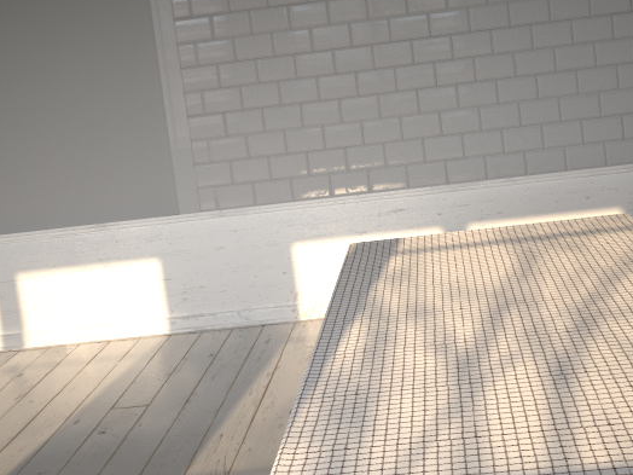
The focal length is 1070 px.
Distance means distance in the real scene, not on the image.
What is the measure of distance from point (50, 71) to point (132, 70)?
16.4 inches

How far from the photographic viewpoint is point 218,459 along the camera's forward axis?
12.4 ft

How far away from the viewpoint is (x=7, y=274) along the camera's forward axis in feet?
18.2

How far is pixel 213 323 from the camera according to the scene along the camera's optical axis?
5.46m

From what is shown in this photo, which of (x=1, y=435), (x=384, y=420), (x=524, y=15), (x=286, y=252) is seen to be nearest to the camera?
(x=384, y=420)

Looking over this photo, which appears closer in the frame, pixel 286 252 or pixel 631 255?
pixel 631 255

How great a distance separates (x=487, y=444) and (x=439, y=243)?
142 centimetres

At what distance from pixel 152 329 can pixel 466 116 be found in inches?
75.1

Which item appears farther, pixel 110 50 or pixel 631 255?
pixel 110 50

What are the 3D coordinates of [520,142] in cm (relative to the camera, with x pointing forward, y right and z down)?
(511, 98, -46)

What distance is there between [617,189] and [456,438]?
12.4ft

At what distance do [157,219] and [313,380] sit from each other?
3.52 m

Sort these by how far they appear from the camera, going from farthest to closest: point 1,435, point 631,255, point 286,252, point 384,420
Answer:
point 286,252 → point 1,435 → point 631,255 → point 384,420

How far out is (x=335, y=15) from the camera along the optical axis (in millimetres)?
5076

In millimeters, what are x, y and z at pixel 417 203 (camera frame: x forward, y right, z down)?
(5244, 495, -167)

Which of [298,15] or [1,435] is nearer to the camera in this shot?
[1,435]

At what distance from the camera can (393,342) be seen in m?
2.11

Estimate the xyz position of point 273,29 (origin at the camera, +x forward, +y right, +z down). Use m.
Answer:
(5.12, -0.21, -1.01)

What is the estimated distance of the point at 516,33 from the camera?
5006mm

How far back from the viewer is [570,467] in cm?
146

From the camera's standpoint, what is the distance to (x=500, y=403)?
1.72 m

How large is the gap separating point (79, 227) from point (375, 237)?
1488 millimetres

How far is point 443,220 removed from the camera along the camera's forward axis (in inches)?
207
